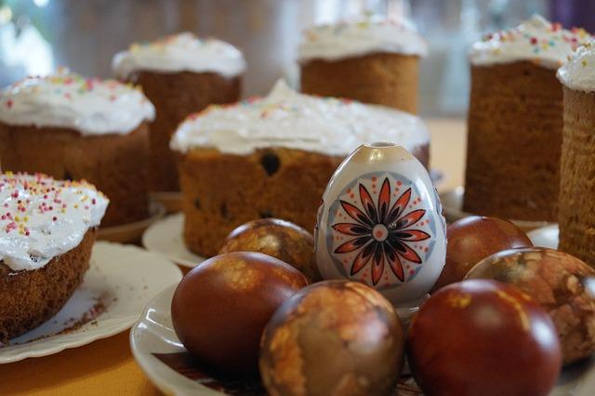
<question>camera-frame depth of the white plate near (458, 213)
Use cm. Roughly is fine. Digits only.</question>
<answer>64</answer>
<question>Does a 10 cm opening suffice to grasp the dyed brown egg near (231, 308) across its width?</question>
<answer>Yep.</answer>
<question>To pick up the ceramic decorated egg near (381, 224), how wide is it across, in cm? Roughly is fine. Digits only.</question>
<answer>5</answer>
